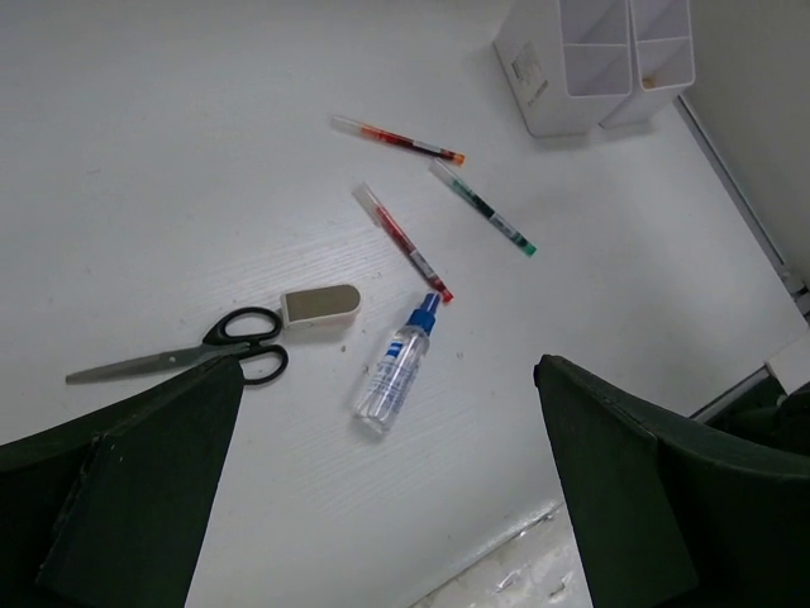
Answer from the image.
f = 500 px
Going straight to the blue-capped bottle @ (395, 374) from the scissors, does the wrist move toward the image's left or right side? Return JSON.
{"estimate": "right"}
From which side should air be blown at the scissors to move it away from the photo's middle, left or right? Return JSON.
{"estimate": "right"}
